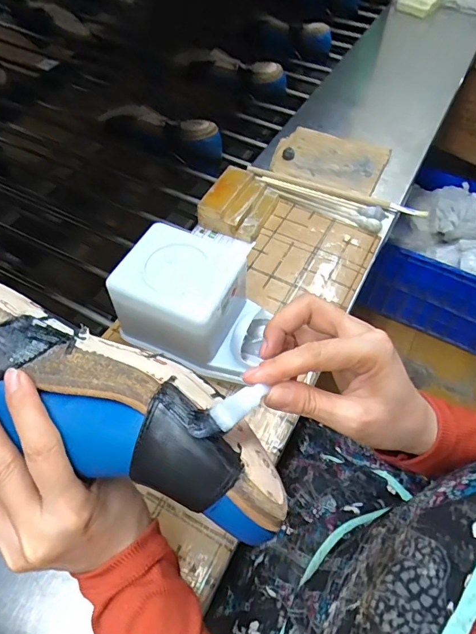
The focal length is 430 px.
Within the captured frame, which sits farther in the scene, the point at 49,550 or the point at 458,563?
the point at 49,550

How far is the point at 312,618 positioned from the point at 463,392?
3.965ft

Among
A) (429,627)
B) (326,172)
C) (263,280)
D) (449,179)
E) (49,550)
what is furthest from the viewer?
(449,179)

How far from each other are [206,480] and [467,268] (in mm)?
1244

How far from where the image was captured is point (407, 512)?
9.79 inches

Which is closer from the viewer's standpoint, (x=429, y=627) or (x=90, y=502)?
(x=429, y=627)

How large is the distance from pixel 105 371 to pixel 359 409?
14.4cm

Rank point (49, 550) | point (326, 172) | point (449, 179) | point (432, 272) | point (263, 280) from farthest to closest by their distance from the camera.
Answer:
point (449, 179) > point (432, 272) > point (326, 172) > point (263, 280) > point (49, 550)

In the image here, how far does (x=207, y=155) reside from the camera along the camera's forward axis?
723 mm

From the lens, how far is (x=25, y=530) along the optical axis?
0.704 feet

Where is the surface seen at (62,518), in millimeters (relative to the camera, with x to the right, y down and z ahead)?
(-88, 101, 213)

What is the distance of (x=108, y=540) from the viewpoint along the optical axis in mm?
241

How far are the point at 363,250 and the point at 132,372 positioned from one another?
1.407 ft

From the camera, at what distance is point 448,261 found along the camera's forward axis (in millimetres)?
1259

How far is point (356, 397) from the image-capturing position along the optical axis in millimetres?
254

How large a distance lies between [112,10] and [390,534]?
51.18 inches

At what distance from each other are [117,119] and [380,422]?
667mm

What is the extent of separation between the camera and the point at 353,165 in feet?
2.208

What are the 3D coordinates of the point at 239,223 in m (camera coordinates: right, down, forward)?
(0.002, -0.125, 0.567)

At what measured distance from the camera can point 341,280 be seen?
539mm

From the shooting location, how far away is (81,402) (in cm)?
22.2

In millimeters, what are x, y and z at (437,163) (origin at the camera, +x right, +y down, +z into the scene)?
(633, -487, 1357)
